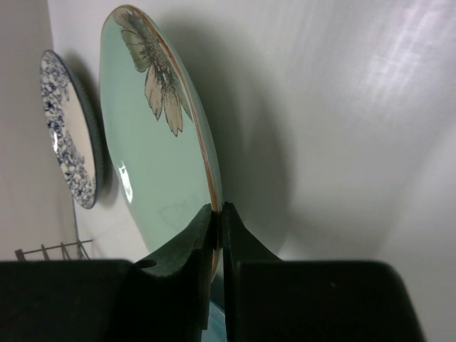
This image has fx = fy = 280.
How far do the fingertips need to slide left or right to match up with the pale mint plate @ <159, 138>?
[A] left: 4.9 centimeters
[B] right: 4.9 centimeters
A
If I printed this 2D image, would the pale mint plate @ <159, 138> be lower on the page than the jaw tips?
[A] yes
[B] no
B
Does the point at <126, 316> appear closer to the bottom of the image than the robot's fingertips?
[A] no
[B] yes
B
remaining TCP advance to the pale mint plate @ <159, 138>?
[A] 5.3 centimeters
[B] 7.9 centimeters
B
